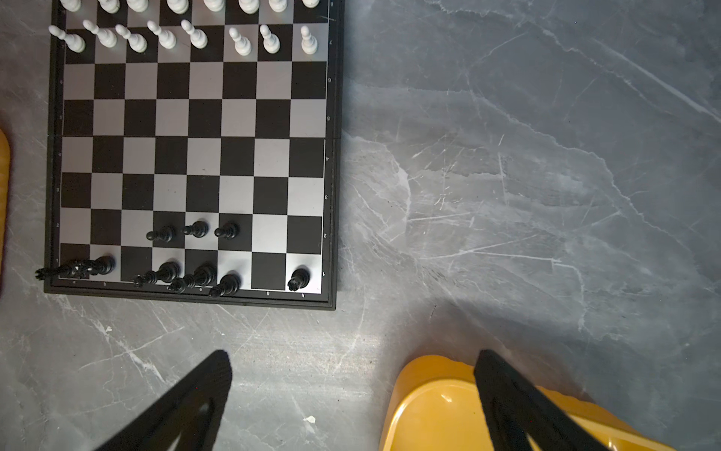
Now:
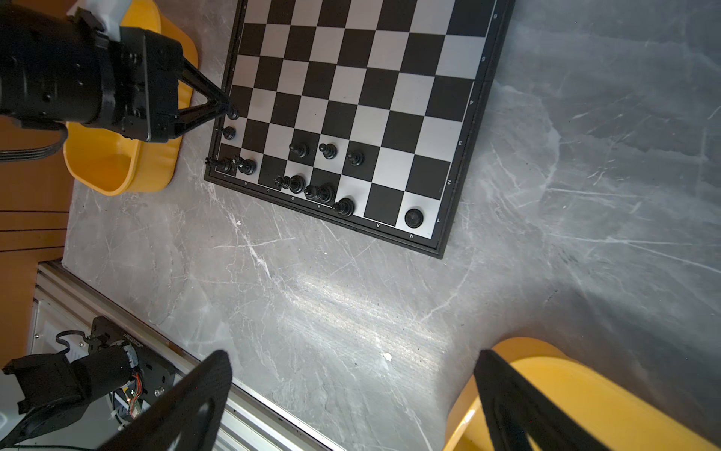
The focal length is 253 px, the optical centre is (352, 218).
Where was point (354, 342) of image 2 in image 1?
[274, 418]
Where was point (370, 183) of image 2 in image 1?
[250, 252]
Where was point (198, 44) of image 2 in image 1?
[5, 125]
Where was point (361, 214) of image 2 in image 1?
[248, 287]
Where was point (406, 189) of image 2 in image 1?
[287, 251]
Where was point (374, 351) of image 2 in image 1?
[296, 419]
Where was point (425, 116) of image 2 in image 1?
[289, 177]
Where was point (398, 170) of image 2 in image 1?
[276, 234]
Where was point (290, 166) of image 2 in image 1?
[157, 253]
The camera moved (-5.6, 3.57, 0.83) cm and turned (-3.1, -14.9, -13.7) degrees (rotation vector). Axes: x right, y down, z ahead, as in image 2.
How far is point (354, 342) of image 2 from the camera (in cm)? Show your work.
Same point in image 1: (274, 418)
Lens distortion: small, but non-square pixels can throw off triangulation
Estimated depth ≈ 29.5 cm
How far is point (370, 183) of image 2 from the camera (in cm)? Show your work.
Same point in image 1: (250, 252)
Lens distortion: small
Without the rotation = (250, 252) rotated by (3.1, 14.9, 13.7) degrees = (317, 221)
Shift in x = 317 − 370 = -53 px
Pixels from centre = 317 − 352 = -35 px
Depth = (focal length × move right − pixels from centre × move ahead) ÷ shift = (253 × (-5.6) − (-35) × 0.83) ÷ (-53) = (-1416.8 − (-29.05)) ÷ (-53) = -1387.75 ÷ (-53) = 26.2 cm
